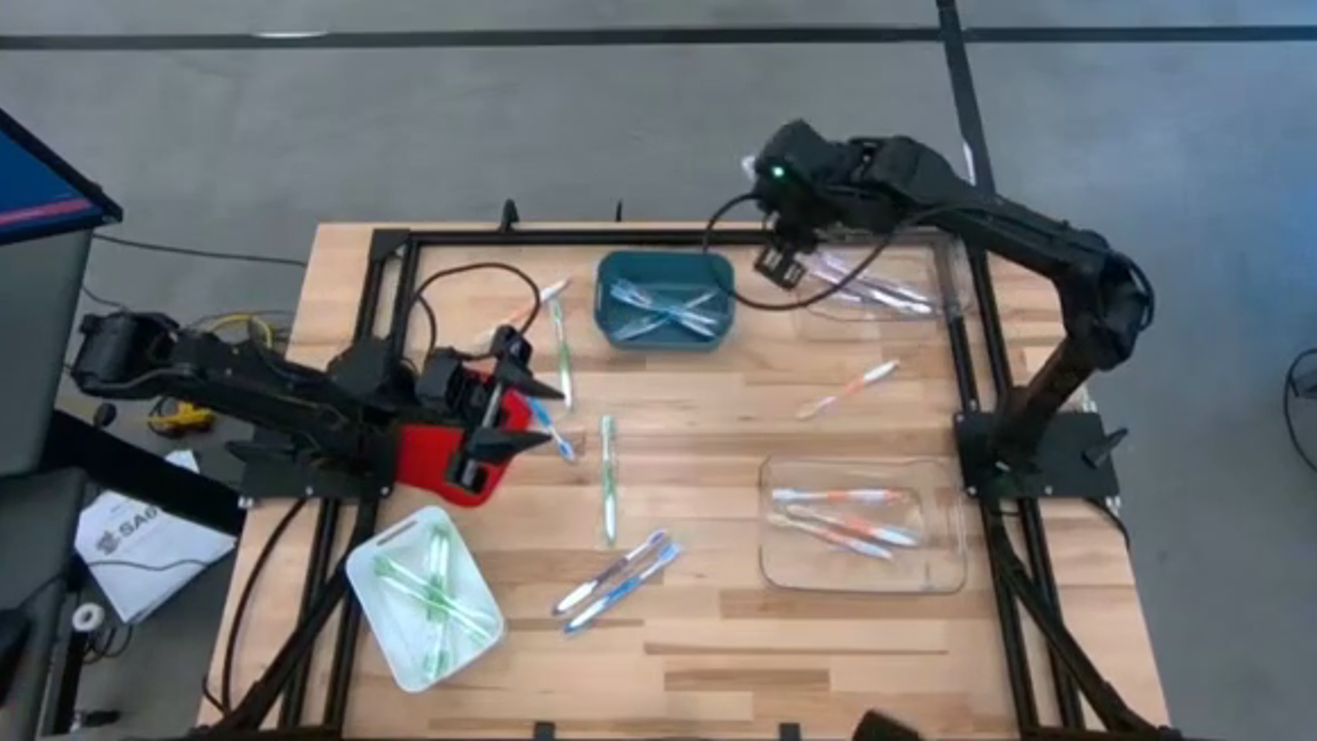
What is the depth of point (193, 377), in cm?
71.2
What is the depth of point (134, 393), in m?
0.711
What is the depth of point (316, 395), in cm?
78.5
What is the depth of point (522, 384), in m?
0.764
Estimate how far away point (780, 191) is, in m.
0.803
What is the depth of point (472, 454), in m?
0.736
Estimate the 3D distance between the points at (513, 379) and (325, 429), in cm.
28.5
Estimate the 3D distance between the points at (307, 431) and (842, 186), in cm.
68.2
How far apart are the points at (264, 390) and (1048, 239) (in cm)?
78.5
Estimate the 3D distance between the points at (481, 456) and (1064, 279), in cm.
58.4
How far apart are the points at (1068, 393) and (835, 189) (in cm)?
36.4
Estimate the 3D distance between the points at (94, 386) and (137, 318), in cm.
7.8
